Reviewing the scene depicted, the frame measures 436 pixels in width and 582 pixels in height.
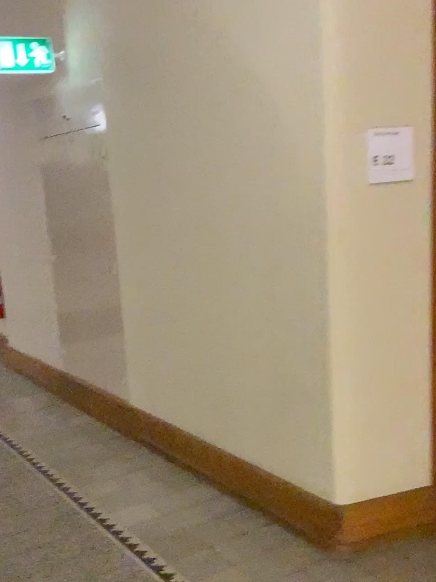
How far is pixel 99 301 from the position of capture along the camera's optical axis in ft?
16.0

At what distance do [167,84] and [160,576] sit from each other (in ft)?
7.77

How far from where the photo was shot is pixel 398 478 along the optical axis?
2.99 meters

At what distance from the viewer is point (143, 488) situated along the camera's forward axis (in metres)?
3.74

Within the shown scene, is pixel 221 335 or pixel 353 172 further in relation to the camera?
pixel 221 335

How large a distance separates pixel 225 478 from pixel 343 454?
0.94 meters

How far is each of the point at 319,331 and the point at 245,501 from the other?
1.08m

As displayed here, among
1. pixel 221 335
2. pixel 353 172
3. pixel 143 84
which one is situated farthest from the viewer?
pixel 143 84

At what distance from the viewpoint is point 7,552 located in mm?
3133

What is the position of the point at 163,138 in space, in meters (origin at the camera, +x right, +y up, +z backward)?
(-0.28, 0.80, -3.84)

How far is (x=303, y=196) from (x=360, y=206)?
26 centimetres

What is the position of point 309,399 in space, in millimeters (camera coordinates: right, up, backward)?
(394, -467, -3055)

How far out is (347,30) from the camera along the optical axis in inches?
106

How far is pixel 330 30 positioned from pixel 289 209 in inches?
28.1

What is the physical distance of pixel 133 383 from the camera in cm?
459

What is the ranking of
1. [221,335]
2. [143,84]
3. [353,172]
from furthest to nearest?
[143,84], [221,335], [353,172]

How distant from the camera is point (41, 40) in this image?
4982 mm

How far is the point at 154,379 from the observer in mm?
4339

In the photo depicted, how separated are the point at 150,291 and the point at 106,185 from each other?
792mm

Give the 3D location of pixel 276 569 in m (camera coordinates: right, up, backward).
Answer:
(0.23, -1.13, -2.86)

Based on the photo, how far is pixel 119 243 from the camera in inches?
177

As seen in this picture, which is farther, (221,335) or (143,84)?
(143,84)
